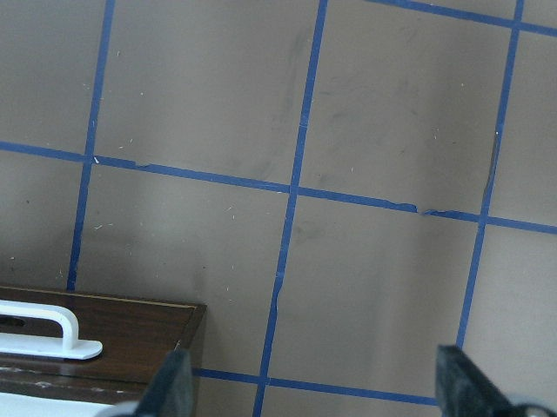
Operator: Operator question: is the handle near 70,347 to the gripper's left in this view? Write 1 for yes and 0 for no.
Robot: 1
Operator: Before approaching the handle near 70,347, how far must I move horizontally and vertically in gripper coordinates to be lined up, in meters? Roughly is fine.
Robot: left: 0.20, then down: 0.08
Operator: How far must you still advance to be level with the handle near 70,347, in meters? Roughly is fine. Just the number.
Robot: 0.19
